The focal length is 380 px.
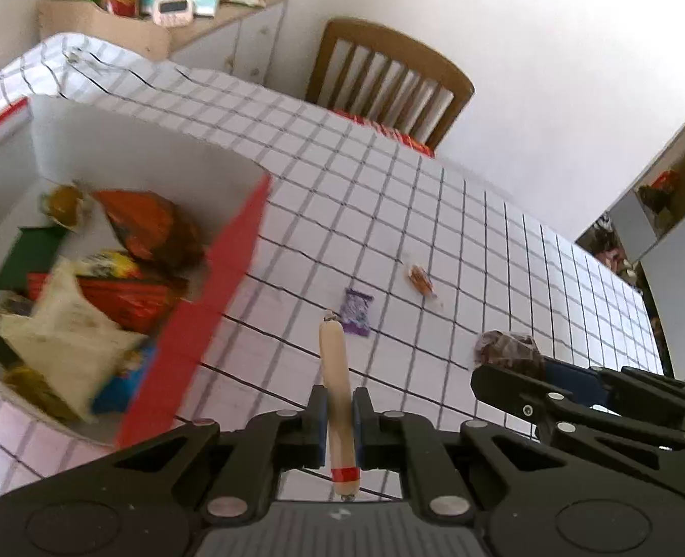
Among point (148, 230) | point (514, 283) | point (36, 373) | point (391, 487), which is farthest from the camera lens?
point (514, 283)

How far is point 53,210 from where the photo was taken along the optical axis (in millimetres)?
273

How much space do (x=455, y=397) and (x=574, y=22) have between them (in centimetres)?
107.4

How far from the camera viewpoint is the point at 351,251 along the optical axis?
391mm

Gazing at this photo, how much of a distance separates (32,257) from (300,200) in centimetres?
28.2

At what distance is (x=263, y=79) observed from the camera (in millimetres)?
1056

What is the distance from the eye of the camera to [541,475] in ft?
0.200

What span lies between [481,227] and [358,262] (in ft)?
0.709

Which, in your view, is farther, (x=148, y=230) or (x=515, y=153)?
(x=515, y=153)

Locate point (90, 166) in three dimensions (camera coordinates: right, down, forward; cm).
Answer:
(-23.8, -11.1, 29.2)

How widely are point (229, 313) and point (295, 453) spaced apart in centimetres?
23.3

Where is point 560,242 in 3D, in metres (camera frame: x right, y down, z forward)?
(0.367, -0.066, 0.566)

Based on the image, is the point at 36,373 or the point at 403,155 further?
the point at 403,155

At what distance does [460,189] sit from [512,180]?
793 mm

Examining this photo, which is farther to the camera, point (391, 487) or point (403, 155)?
point (403, 155)

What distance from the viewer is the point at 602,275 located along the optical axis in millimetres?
569

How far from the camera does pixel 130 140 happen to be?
0.268 metres

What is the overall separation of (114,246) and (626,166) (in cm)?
142.0

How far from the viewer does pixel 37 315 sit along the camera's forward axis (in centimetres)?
17.2

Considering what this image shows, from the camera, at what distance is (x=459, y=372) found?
34.8 cm

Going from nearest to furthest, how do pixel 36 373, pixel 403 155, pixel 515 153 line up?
pixel 36 373, pixel 403 155, pixel 515 153

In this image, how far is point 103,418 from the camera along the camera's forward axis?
0.693 feet

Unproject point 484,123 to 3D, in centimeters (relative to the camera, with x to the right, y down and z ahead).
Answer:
(44.3, -49.1, 106.2)
